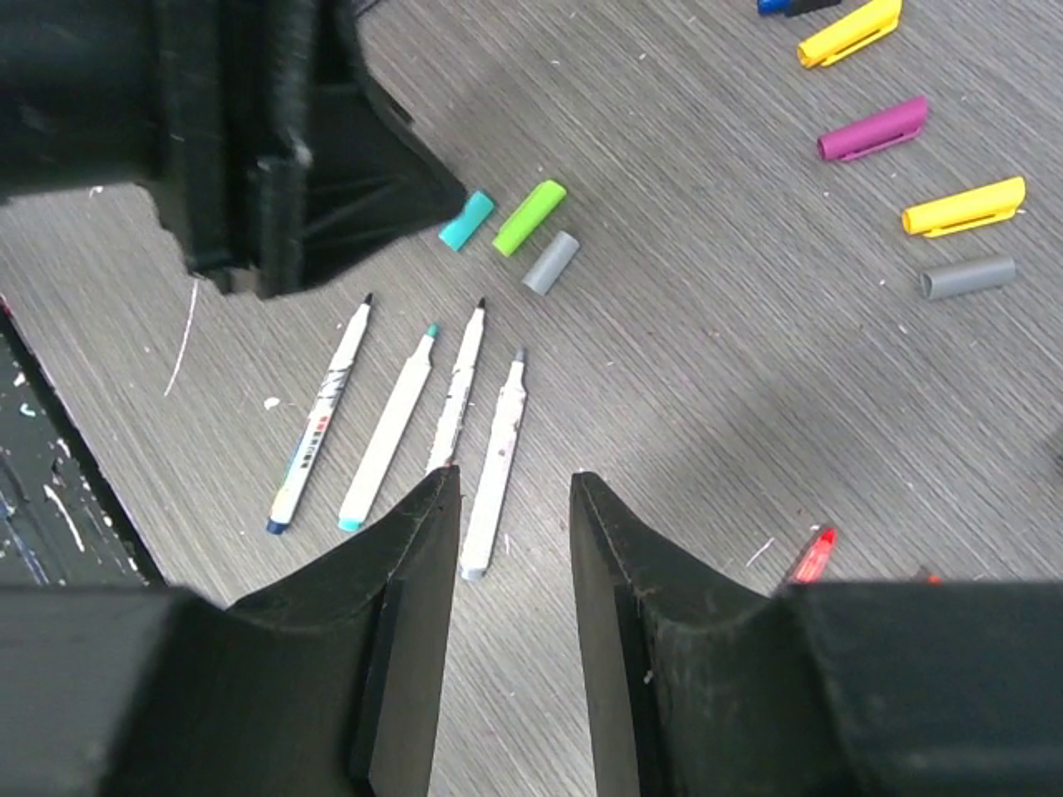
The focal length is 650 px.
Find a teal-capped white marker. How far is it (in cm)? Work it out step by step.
Pixel: (386, 440)
Opposite edges: (345, 531), (436, 325)
Size in pixels = √((436 − 345)² + (531 − 325)²) = 225 px
True size ≈ 11.2 cm
Distance = focal length × true size / size in pixels = 650 × 11.2 / 225 = 32.4 cm
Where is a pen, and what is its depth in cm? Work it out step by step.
Pixel: (301, 464)
Opposite edges: (274, 534), (368, 294)
Size in pixels = √((368 − 274)² + (534 − 294)²) = 258 px
True size ≈ 13.3 cm
Distance = focal length × true size / size in pixels = 650 × 13.3 / 258 = 33.5 cm
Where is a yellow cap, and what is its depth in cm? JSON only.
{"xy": [972, 208], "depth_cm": 25.8}
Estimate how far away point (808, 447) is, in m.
0.28
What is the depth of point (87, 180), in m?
0.15
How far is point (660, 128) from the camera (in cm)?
30.4
